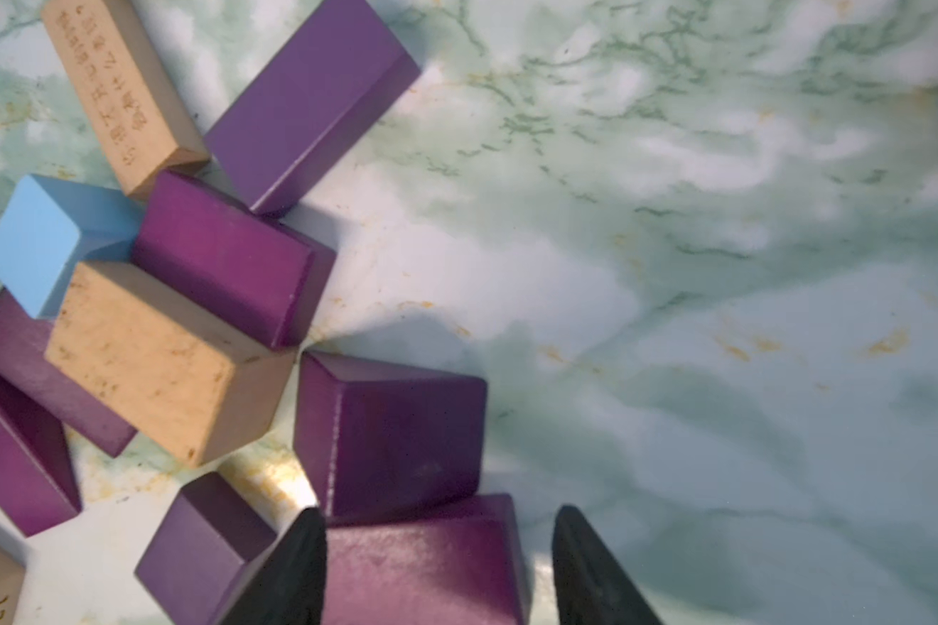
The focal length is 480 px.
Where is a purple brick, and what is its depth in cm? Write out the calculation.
Position in the image: (340, 72)
Edge pixels: (232, 184), (384, 24)
Apparent size = sqrt((384 - 232)^2 + (184 - 24)^2) = 221 px
Actual size ≈ 5.9 cm
Distance = focal length * actual size / apparent size = 480 * 5.9 / 221 = 12.8 cm
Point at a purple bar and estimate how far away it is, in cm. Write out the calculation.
Position in the image: (236, 261)
Edge pixels: (144, 217), (316, 306)
Apparent size = sqrt((316 - 144)^2 + (306 - 217)^2) = 194 px
Actual size ≈ 6.0 cm
Distance = focal length * actual size / apparent size = 480 * 6.0 / 194 = 14.8 cm
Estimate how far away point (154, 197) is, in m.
0.14
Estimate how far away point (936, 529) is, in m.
0.10
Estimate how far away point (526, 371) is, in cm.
12.5
